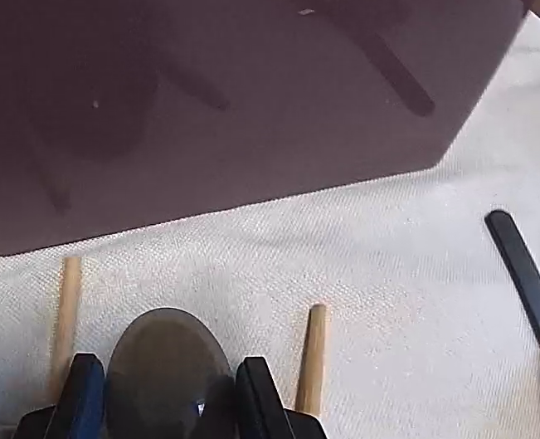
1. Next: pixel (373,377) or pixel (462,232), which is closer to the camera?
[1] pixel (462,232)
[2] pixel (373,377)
2
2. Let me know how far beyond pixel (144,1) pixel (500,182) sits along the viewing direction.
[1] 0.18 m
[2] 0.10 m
2
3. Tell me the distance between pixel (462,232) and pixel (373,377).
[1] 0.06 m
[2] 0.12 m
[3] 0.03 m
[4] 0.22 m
1
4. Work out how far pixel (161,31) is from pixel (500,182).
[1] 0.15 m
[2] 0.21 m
1
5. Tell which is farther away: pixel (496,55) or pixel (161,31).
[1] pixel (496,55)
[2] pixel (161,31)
1
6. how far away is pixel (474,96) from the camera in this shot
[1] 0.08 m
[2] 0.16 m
2
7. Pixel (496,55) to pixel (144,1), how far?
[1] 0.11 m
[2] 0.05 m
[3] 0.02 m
1
